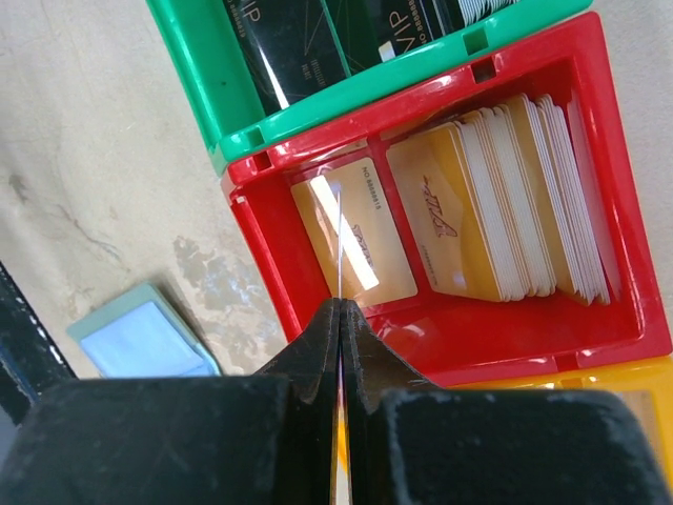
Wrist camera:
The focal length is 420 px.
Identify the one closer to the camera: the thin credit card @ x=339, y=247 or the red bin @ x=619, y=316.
the red bin
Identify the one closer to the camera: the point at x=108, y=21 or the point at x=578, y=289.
the point at x=578, y=289
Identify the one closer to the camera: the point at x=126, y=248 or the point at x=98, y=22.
the point at x=98, y=22
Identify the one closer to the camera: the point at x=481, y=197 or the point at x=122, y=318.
the point at x=481, y=197
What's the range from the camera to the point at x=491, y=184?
7.1 inches
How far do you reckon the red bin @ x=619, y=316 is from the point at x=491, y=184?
2.9 inches
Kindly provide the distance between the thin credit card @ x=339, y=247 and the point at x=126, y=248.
6.8 inches
